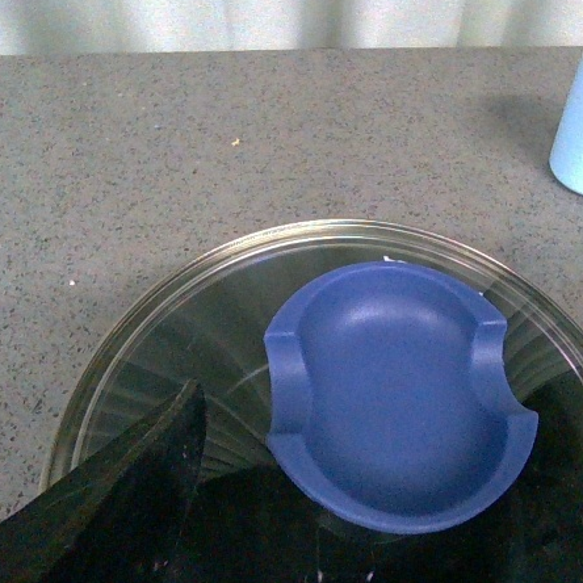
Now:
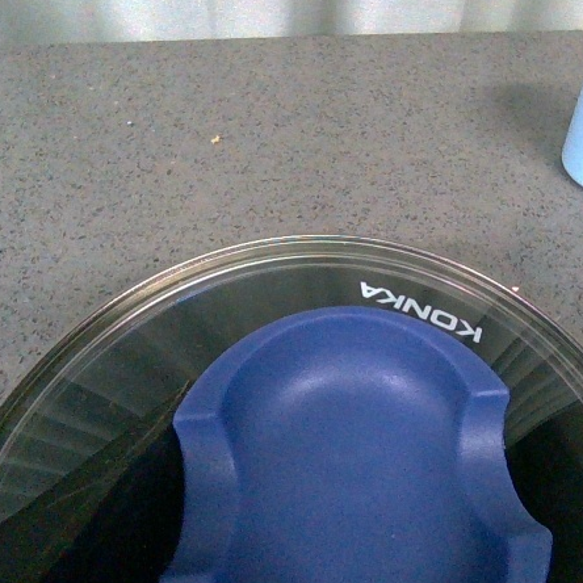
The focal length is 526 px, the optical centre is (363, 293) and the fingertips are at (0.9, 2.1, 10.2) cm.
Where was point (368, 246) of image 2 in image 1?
[383, 232]
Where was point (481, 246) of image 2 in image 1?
[477, 239]
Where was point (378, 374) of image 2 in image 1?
[407, 310]
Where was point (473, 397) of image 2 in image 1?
[480, 325]
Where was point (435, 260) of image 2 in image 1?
[442, 241]
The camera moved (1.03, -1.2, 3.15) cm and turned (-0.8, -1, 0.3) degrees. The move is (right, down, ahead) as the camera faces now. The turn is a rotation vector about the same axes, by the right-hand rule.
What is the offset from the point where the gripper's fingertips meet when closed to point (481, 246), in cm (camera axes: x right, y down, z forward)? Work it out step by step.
Same point in image 1: (477, 239)
Lens distortion: small
Without the rotation = (477, 239) rotated by (0.8, 1, -0.3) degrees = (487, 231)
Parallax in y = 231 - 246 = -15 px
Pixels from centre = 231 - 293 = -62 px
Depth = (focal length * move down - pixels from centre * move ahead) / parallax = (526 * (-1.2) - (-62) * 3.15) / (-15) = (-631.2 - (-195.3)) / (-15) = -435.9 / (-15) = 29.1 cm
Right of the camera = (x - centre x) * depth / focal length = (481 - 363) * 29.1 / 526 = 6.5 cm
Down from the camera = (y - centre y) * depth / focal length = (246 - 293) * 29.1 / 526 = -2.6 cm
Offset = (right, down, depth) - fingertips = (6.5, -2.6, 29.1) - (0.9, 2.1, 10.2) = (5.6, -4.7, 18.9) cm
Between the fingers? no
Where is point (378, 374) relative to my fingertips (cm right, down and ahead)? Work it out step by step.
Same point in image 1: (407, 310)
Lens distortion: small
Without the rotation = (407, 310) rotated by (0.8, 1, -0.3) degrees = (416, 302)
Parallax in y = 302 - 374 = -72 px
Pixels from centre = 302 - 293 = 9 px
Depth = (focal length * move down - pixels from centre * move ahead) / parallax = (526 * (-1.2) - 9 * 3.15) / (-72) = (-631.2 - 28.35) / (-72) = -659.55 / (-72) = 9.2 cm
Right of the camera = (x - centre x) * depth / focal length = (378 - 363) * 9.2 / 526 = 0.3 cm
Down from the camera = (y - centre y) * depth / focal length = (374 - 293) * 9.2 / 526 = 1.4 cm
Offset = (right, down, depth) - fingertips = (0.3, 1.4, 9.2) - (0.9, 2.1, 10.2) = (-0.6, -0.7, -1.0) cm
Between the fingers? maybe
